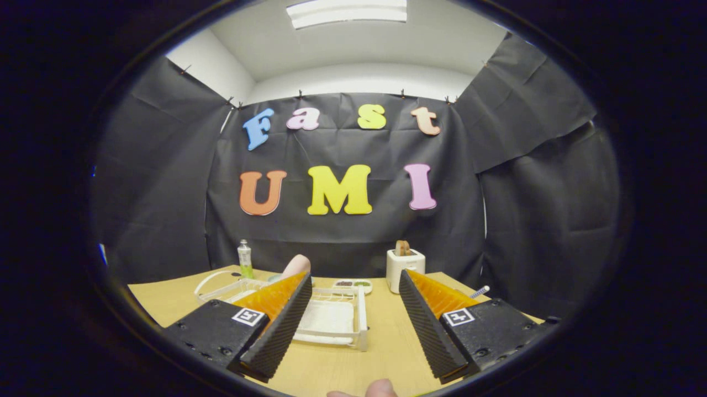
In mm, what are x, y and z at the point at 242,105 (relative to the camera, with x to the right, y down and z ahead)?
(-997, -960, 1047)

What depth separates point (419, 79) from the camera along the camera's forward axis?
1203 mm

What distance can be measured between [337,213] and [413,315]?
2.743 ft

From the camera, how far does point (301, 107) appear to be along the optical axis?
1028 millimetres

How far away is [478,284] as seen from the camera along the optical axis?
2.765 ft

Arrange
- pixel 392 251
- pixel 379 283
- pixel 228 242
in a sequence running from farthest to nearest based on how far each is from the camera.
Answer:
pixel 228 242 → pixel 392 251 → pixel 379 283

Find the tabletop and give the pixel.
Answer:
[386,342]

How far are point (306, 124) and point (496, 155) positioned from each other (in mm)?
1187

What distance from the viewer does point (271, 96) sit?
48.35 inches

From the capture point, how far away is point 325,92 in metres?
1.178

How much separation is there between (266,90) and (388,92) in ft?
4.063

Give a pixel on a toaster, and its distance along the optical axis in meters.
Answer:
(402, 263), 0.529 meters

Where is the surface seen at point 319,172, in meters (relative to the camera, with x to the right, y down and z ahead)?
(-0.215, -0.188, 0.953)

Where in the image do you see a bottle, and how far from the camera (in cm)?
(245, 259), 56.8 cm

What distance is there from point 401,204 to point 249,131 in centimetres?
113.6

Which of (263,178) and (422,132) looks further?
(422,132)

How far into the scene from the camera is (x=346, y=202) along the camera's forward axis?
93.4 cm

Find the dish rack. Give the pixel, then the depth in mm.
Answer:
(337, 320), 340 mm

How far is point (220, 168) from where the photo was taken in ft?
2.880

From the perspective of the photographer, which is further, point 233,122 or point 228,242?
point 233,122

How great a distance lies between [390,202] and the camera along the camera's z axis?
94.1 centimetres
